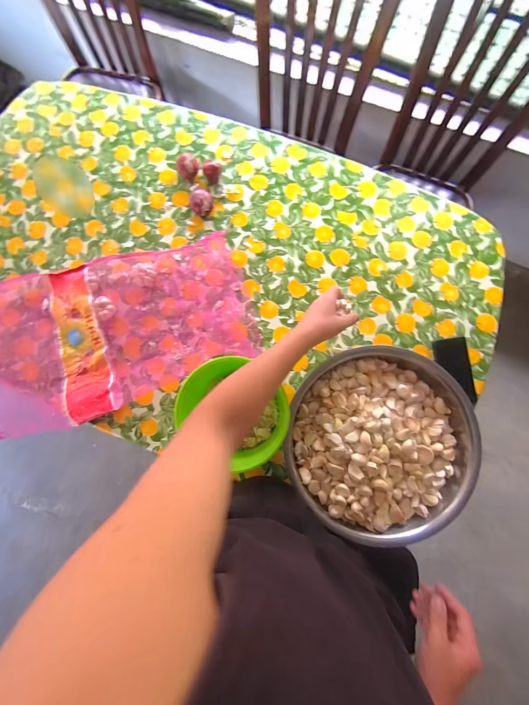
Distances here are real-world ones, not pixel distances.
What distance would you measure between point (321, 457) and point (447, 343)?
0.40 m

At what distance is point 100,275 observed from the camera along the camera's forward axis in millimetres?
747

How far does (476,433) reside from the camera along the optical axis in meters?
0.58

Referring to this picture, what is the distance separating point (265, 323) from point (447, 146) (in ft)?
2.97

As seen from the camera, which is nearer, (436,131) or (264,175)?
(264,175)

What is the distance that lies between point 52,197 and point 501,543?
7.024ft

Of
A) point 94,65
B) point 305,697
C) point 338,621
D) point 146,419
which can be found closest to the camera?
point 305,697

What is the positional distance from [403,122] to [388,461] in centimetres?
107.7

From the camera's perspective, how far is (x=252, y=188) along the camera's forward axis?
2.604ft

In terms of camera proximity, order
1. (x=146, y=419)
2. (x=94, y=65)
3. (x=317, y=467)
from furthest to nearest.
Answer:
(x=94, y=65) > (x=146, y=419) > (x=317, y=467)

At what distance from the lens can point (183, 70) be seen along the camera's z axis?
122.2 cm

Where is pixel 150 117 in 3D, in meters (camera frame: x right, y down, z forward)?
(-0.309, -0.638, 0.825)

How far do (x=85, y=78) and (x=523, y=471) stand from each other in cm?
251.0

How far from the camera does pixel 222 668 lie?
143 millimetres

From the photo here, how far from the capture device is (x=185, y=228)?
785 mm

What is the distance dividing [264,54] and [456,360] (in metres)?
1.07

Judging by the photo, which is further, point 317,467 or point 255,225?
point 255,225

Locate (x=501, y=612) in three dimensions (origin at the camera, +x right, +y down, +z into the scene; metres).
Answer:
(0.955, 1.048, 1.224)

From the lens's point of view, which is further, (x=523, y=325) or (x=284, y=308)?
(x=523, y=325)

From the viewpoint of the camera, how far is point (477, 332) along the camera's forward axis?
718 mm

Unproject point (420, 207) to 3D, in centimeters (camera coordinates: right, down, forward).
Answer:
(39.3, -36.6, 76.2)

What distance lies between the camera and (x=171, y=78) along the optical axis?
4.082 feet

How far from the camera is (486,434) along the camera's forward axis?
1456mm
